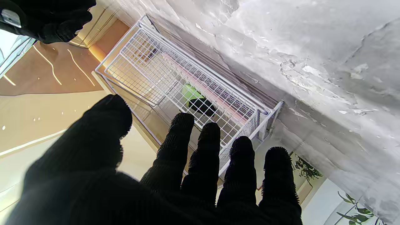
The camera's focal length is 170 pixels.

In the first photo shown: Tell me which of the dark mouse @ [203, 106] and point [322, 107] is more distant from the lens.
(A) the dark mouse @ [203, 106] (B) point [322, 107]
A

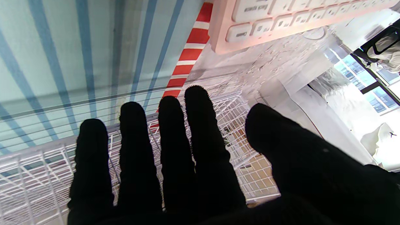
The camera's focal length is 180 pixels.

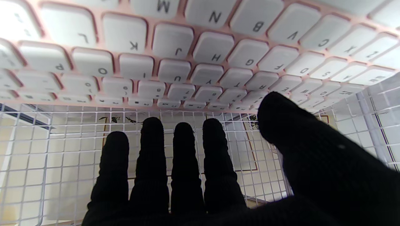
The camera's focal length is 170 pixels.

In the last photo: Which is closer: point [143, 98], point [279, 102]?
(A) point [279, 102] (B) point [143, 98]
A

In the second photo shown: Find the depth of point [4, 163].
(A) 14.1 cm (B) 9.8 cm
A

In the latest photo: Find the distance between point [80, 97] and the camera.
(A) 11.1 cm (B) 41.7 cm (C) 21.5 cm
A

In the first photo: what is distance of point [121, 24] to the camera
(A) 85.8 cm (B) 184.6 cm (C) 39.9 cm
A

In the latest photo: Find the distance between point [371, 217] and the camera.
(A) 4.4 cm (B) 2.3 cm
A

